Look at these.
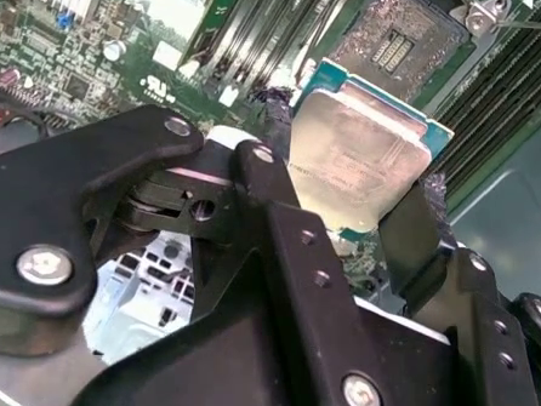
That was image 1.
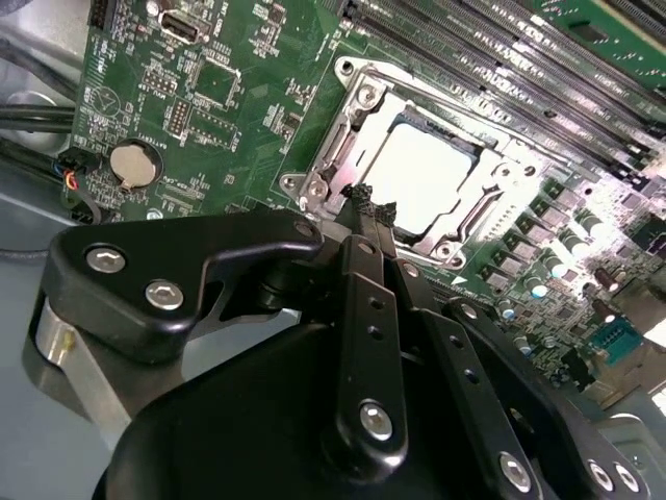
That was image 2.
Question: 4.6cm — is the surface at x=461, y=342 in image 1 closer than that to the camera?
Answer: Nope.

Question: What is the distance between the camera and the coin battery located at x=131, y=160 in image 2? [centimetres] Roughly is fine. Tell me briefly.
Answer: Looks like 18cm.

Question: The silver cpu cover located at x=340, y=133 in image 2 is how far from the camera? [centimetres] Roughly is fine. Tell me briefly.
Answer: Approximately 17cm.

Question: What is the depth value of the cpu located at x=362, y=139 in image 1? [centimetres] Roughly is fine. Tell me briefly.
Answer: Around 14cm.

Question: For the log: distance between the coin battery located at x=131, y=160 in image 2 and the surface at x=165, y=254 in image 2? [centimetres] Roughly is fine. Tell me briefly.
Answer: The distance is about 12cm.

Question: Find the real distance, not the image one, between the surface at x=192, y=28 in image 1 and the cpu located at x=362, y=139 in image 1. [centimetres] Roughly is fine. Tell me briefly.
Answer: Straight line: 15cm.

